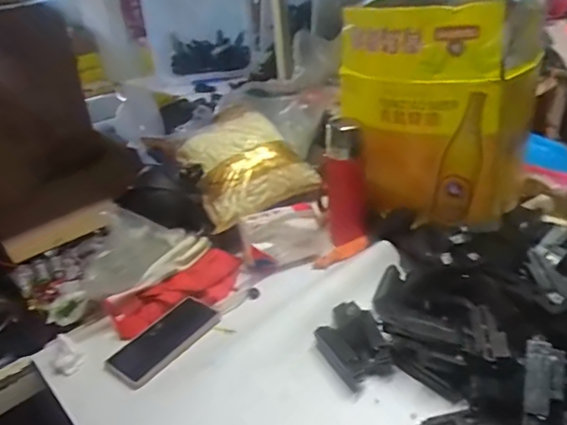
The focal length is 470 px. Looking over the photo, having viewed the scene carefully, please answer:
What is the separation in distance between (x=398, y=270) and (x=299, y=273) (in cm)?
16.5

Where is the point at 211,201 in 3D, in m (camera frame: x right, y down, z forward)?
(-0.130, -0.020, 0.842)

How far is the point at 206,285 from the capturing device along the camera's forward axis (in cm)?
77.0

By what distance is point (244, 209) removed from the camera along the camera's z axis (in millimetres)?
837

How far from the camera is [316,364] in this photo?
2.038 ft

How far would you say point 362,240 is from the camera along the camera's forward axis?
0.846 metres

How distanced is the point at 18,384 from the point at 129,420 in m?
0.196

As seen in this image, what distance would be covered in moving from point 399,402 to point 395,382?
2.7 centimetres

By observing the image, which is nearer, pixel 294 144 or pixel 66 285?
pixel 66 285

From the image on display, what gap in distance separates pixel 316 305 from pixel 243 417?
7.81 inches

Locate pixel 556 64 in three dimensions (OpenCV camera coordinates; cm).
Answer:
(97.4, -52.8, 167.2)

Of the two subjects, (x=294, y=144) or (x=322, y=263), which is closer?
(x=322, y=263)

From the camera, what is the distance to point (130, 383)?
0.625m

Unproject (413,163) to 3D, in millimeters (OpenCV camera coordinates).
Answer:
(229, -86, 825)

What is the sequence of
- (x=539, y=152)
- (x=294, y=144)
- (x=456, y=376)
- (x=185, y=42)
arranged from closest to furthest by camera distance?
(x=456, y=376) → (x=294, y=144) → (x=539, y=152) → (x=185, y=42)

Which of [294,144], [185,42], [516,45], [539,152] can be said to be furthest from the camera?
[185,42]

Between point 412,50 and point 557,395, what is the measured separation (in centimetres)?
51.2

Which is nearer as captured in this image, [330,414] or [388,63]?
[330,414]

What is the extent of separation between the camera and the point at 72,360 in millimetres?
649

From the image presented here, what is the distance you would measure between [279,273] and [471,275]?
1.005 ft

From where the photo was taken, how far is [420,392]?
0.586 m

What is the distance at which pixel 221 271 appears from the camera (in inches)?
31.04

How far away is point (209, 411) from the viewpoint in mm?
579
